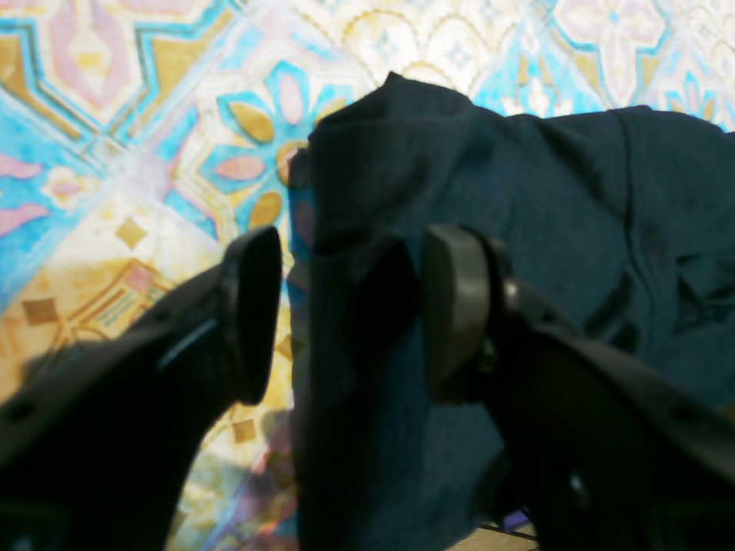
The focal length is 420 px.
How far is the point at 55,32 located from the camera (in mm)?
129

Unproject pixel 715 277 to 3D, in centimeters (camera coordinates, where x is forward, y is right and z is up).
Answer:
(22.1, 18.6, -0.1)

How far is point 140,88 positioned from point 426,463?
0.550 feet

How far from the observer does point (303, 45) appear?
6.25 inches

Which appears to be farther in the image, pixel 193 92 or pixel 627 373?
pixel 193 92

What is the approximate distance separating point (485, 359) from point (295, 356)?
0.087m

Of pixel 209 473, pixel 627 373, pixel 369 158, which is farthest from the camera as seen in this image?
pixel 209 473

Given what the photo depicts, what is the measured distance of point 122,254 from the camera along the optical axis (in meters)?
0.135

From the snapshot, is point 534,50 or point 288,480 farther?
point 534,50

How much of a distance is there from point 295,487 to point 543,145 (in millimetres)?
168

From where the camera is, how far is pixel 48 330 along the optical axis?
0.127 metres

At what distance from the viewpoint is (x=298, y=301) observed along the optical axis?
0.156 meters

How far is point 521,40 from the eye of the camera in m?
0.199

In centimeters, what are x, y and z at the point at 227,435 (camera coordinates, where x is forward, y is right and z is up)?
(14.6, -4.9, -5.7)

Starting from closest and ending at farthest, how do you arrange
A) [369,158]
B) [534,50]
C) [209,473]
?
[369,158] < [209,473] < [534,50]

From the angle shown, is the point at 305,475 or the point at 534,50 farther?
the point at 534,50

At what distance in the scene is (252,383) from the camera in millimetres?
95

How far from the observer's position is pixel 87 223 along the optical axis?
0.131 m

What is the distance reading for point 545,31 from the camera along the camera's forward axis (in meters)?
0.204

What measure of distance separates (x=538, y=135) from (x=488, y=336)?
12.1 centimetres

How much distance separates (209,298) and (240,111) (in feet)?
0.300

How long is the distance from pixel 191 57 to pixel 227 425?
129 mm

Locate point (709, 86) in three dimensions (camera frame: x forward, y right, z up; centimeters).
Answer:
(25.5, 21.0, 11.6)
